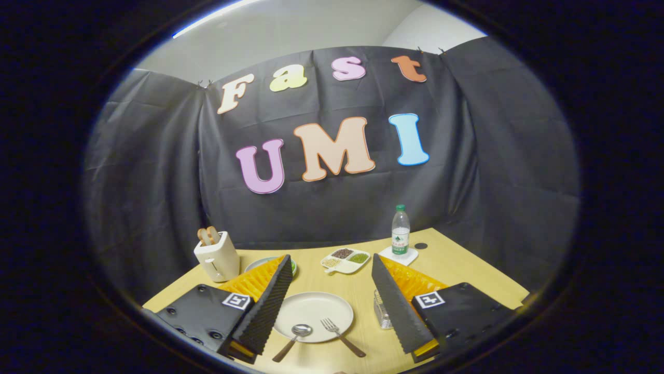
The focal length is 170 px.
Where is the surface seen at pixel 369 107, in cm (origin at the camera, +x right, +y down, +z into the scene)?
(17.6, -50.8, 75.9)

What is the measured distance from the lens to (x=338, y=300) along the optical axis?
36.2 centimetres

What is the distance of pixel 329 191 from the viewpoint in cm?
83.9

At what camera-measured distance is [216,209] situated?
2.969ft

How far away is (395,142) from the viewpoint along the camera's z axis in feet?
2.558

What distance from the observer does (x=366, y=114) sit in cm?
76.6

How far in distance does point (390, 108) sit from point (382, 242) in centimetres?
77.2

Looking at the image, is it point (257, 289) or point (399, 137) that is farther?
point (399, 137)

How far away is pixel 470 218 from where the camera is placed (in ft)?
2.468

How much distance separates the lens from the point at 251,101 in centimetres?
79.9

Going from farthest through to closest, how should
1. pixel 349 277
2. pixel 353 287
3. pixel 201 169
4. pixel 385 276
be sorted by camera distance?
pixel 201 169 > pixel 349 277 > pixel 353 287 > pixel 385 276

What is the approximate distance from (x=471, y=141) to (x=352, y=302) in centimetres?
106.4

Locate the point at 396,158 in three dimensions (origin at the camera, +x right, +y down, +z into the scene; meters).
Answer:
(0.302, -0.203, 0.791)

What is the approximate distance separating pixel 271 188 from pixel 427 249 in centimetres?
81.9

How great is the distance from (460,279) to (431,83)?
1.142 m

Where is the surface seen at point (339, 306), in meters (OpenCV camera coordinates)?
(0.011, 0.333, 0.346)

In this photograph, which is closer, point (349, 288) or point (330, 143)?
point (349, 288)

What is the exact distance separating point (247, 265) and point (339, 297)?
0.483 metres

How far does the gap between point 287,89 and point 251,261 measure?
1.064 m

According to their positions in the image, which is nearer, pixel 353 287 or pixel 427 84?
pixel 353 287

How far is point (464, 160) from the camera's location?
72.7 cm

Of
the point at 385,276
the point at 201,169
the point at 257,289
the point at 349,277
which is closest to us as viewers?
the point at 257,289

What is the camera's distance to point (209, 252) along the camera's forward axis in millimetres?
436
